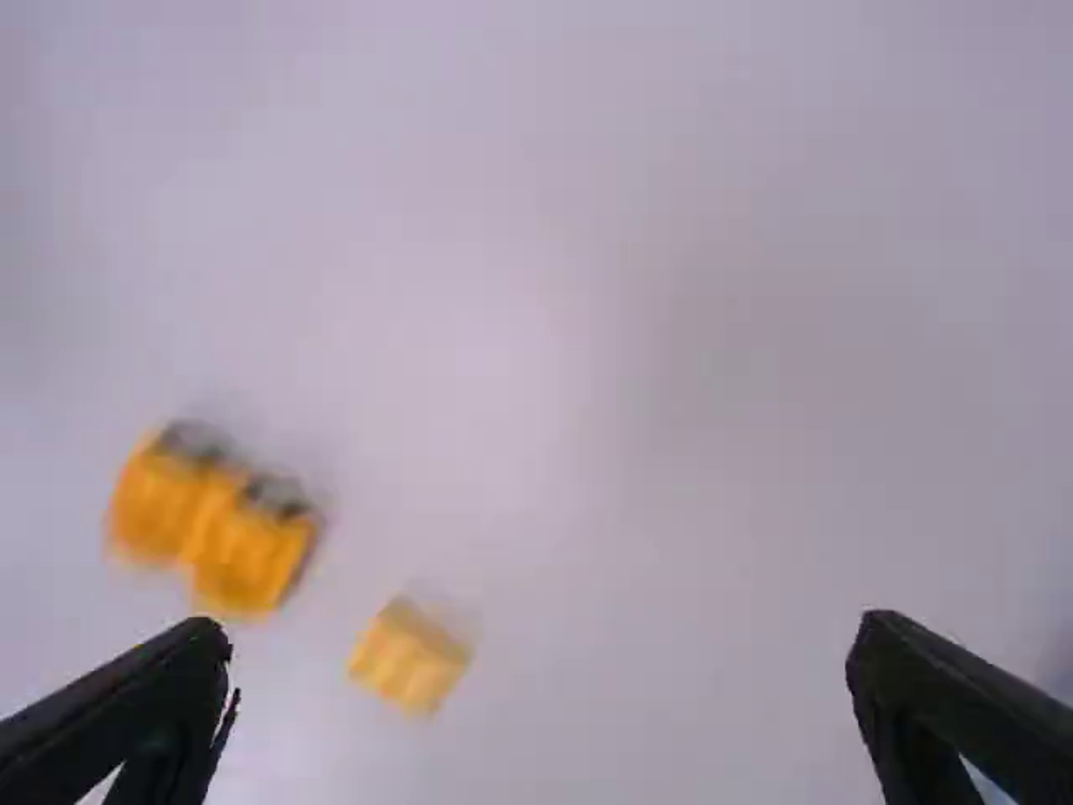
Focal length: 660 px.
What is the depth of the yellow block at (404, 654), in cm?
32.3
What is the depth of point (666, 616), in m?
0.302
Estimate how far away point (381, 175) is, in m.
0.293
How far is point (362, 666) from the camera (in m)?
0.323
